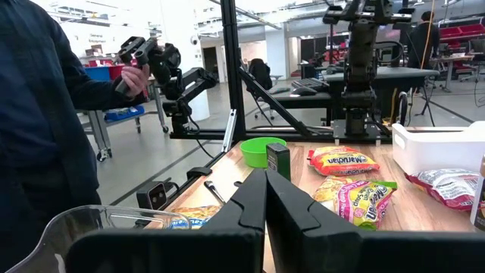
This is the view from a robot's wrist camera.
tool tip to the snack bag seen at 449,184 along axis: 24.5 cm.
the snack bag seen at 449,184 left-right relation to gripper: Right.
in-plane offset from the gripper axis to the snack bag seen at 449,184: Right: 31.9 cm / down: 15.1 cm.
